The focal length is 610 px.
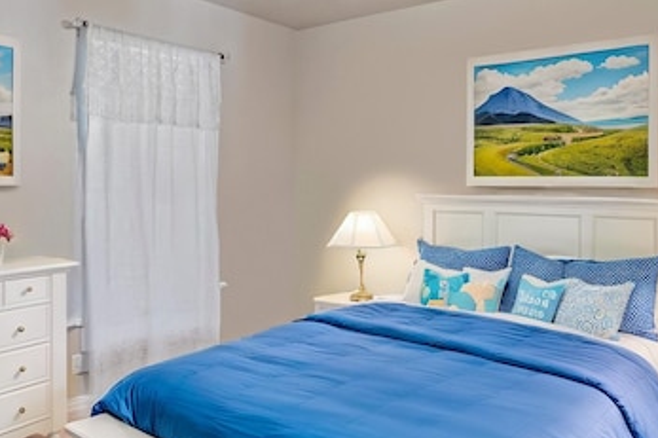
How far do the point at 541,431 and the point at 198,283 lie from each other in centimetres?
268

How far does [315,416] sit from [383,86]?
9.95ft

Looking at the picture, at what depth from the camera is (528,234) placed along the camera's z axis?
3.80 metres

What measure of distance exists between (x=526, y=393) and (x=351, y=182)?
2.72 m

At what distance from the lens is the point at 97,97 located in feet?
11.3

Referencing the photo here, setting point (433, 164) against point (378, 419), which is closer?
point (378, 419)

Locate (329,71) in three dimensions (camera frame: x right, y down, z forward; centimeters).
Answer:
(0, -116, 473)

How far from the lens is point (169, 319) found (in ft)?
12.8

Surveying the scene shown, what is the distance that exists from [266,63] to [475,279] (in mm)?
2358

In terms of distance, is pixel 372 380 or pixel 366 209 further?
pixel 366 209

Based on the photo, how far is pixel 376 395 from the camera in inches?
82.1

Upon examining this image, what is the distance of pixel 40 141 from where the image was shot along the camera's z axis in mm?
3268

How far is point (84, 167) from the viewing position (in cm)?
342

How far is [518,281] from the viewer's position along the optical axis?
11.2 feet

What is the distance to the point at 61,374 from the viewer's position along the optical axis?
10.0 ft

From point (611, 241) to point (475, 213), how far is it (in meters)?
0.82

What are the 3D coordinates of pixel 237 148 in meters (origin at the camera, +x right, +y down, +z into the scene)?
(-0.67, -0.52, 4.44)

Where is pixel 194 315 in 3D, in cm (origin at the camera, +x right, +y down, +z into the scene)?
(-89, 63, 404)

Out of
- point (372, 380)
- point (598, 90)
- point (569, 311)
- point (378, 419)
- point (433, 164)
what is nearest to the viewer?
point (378, 419)

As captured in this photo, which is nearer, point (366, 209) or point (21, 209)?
point (21, 209)

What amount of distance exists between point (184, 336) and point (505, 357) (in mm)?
2229

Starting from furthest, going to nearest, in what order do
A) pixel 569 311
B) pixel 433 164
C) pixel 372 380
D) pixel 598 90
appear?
pixel 433 164
pixel 598 90
pixel 569 311
pixel 372 380

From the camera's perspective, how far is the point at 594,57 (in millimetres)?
3593
